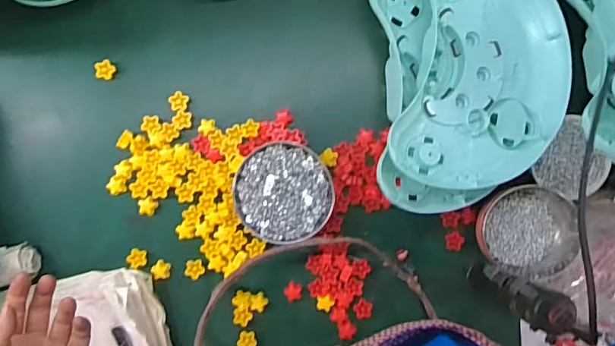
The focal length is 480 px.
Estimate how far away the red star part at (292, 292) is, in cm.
68.8
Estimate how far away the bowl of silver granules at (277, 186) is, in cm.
66.4
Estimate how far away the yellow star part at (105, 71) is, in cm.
68.2
